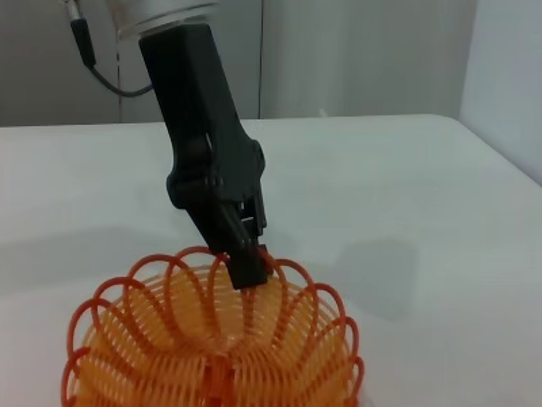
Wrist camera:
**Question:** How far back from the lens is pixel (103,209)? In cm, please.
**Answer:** 64.1 cm

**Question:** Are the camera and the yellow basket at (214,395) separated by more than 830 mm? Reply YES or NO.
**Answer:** NO

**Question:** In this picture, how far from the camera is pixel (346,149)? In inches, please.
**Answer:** 31.1 in

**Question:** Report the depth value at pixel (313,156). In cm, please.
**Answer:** 76.9 cm

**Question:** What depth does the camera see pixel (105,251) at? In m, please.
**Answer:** 0.584 m

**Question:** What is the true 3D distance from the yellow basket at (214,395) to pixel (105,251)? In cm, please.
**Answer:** 18.2 cm

